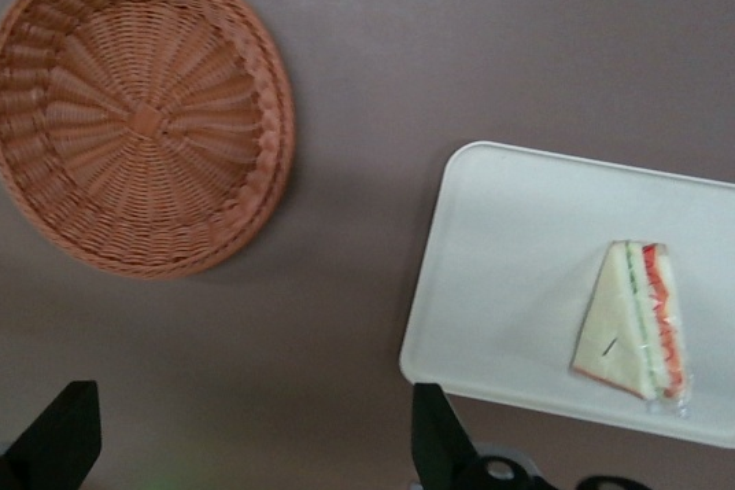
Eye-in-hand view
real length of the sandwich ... 6 in
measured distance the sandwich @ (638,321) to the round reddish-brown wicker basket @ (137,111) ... 20 in
